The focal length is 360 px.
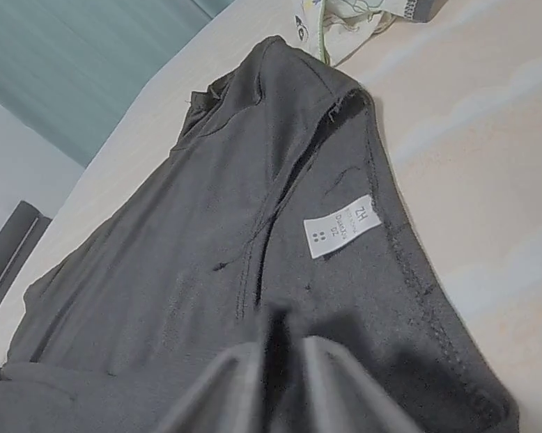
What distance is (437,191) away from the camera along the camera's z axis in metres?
0.131

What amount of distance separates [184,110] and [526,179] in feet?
1.642

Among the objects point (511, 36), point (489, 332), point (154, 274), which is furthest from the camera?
point (154, 274)

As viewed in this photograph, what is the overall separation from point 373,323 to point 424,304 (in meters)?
0.019

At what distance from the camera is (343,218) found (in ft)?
0.505

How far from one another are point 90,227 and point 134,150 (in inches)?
7.10

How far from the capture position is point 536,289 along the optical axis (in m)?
0.088

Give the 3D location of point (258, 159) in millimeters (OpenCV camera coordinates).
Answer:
(-8, -38, 241)

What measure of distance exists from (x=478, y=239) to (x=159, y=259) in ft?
0.716

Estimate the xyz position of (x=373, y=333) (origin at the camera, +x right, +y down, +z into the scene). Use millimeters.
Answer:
(34, 40, 119)

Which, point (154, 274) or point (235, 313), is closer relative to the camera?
point (235, 313)

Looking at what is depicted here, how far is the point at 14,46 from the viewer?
1719 mm

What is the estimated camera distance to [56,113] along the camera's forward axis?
83.44 inches

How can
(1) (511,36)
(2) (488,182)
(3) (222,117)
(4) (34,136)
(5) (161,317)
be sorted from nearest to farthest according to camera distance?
(2) (488,182)
(1) (511,36)
(5) (161,317)
(3) (222,117)
(4) (34,136)

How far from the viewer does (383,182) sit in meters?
0.151

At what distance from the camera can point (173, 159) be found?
0.376 metres

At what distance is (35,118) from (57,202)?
23.76 inches

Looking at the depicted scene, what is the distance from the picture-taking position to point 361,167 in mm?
167

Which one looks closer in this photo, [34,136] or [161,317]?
[161,317]

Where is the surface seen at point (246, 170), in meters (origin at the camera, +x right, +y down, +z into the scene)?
(-0.016, -0.031, 0.244)

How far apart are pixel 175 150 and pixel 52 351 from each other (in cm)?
24.5

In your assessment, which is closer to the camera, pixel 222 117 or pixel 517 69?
pixel 517 69

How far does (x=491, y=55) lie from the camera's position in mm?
143
